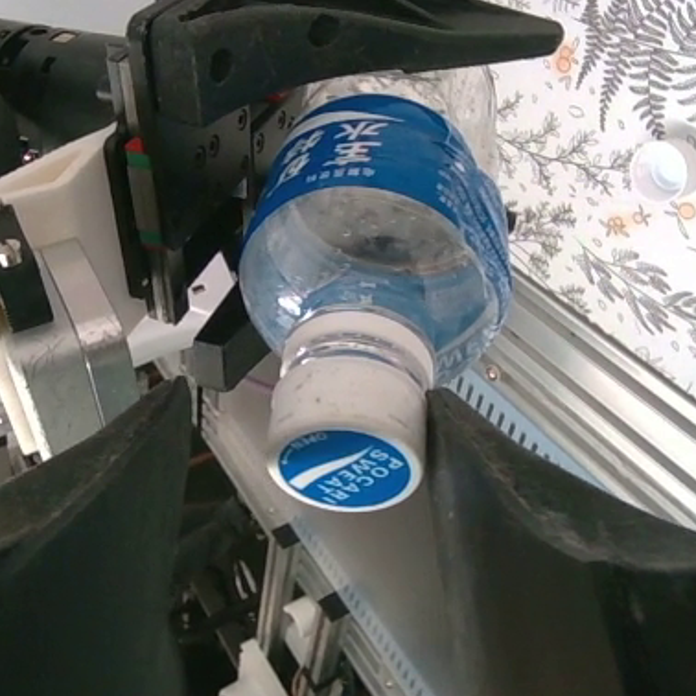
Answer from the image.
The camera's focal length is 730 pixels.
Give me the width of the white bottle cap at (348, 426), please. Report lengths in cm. 2.8 centimetres
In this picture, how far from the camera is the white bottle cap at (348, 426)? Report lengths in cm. 12.5 centimetres
